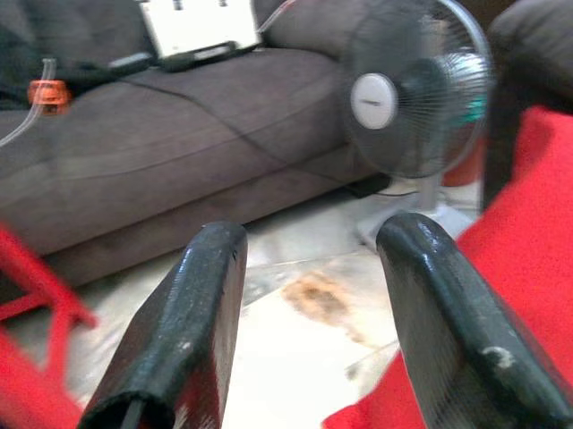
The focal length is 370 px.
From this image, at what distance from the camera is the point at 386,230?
9.9 centimetres

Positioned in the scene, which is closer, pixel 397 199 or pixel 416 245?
pixel 416 245

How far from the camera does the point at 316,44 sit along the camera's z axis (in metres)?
0.910

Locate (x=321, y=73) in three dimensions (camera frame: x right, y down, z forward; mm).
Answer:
(80, -330, 851)

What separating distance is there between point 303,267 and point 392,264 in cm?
82.7

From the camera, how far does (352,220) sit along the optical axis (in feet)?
3.385

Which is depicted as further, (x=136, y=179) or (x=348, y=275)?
(x=348, y=275)

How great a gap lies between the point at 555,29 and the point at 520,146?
13.6cm

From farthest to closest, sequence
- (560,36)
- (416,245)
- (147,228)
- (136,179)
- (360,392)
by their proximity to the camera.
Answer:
(147,228) > (136,179) > (360,392) > (560,36) > (416,245)

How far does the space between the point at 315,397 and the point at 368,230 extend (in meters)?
0.432

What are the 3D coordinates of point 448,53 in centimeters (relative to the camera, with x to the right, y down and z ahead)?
(26.9, -27.0, 60.4)

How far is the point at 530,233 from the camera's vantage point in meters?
0.385

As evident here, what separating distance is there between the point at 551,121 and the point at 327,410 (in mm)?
549

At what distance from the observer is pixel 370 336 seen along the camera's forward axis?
73.2 cm

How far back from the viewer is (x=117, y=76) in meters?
0.902

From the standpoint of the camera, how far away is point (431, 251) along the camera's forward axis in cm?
7.6

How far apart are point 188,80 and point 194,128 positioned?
13.5cm

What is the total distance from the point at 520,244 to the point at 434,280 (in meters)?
0.391

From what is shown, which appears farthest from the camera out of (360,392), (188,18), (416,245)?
(188,18)

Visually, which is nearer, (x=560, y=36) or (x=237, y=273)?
(x=237, y=273)

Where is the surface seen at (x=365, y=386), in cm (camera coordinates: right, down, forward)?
(14.0, 31.0, 65.0)

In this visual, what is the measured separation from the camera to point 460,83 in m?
0.609

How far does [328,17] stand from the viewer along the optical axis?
88.3 cm
